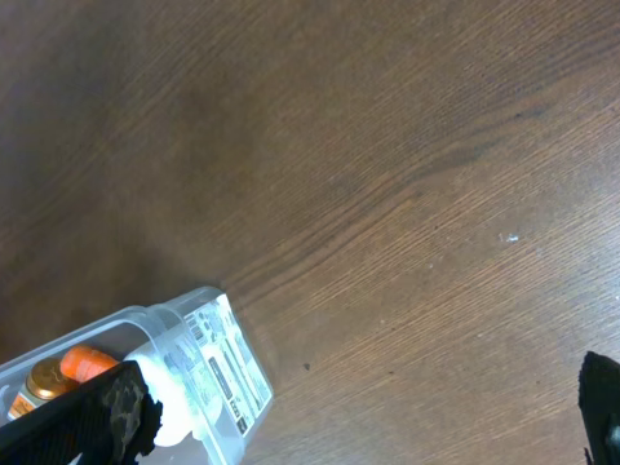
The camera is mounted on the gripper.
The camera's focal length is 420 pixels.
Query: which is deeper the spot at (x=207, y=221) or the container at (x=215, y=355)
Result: The spot at (x=207, y=221).
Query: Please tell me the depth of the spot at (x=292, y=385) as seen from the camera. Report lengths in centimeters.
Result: 34.1 centimeters.
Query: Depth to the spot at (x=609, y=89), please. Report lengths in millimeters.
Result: 242 millimeters.
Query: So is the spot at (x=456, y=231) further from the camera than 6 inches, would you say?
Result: Yes.
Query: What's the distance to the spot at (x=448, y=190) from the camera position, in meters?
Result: 0.281 meters.
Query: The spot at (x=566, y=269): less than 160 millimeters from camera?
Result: No.
